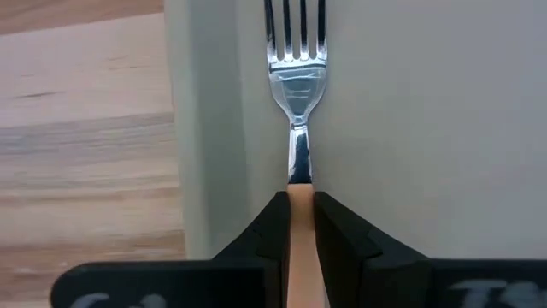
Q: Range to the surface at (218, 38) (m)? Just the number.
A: 0.109
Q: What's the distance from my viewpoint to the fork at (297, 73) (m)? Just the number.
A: 0.106
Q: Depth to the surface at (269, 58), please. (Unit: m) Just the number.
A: 0.106
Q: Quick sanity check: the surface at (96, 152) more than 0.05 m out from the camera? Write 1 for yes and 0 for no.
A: 1
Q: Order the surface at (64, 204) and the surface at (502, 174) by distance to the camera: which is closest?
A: surface at (502, 174)
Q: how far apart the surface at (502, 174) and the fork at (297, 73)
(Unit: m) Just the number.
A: 0.086
